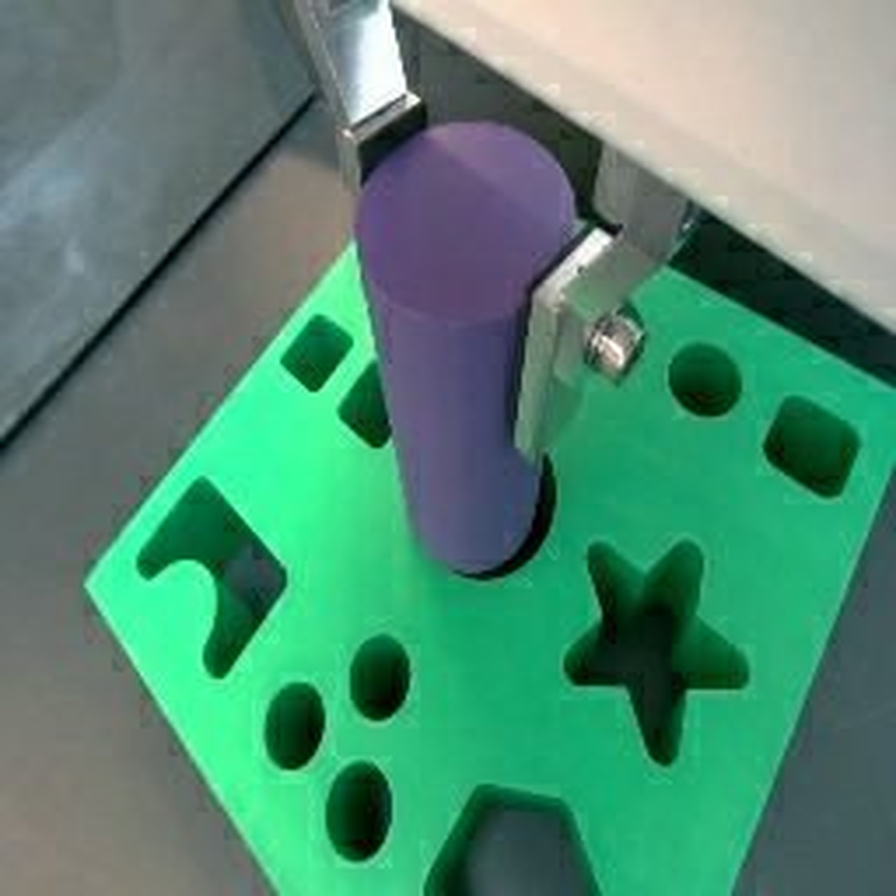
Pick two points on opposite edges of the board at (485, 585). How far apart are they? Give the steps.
Physical span ≈ 24.3 cm
Edge pixels: (173, 466), (801, 706)
Span in pixels = √((801 - 173)² + (706 - 466)²) = 672 px
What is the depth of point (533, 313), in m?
0.110
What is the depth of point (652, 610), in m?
0.227
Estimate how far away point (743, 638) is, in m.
0.173
